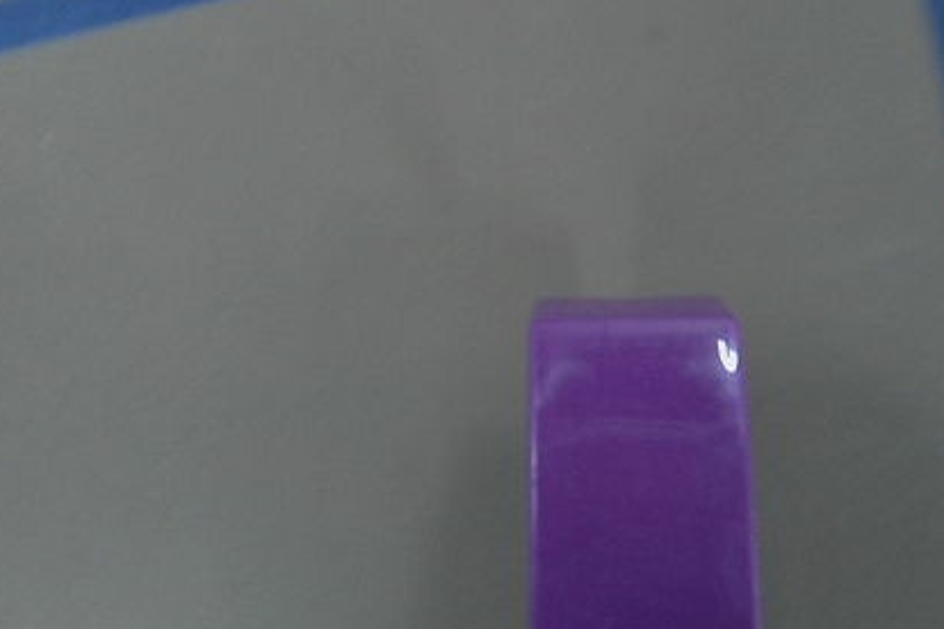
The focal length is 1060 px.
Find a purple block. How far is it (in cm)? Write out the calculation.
Pixel: (646, 609)
Opposite edges: (534, 504), (751, 504)
Span in pixels = 751 - 534 = 217 px
True span: about 2.8 cm
Depth = focal length * true span / span in pixels = 1060 * 2.8 / 217 = 13.7 cm
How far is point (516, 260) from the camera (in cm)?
20.6
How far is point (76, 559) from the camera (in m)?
0.203
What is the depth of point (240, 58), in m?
0.205
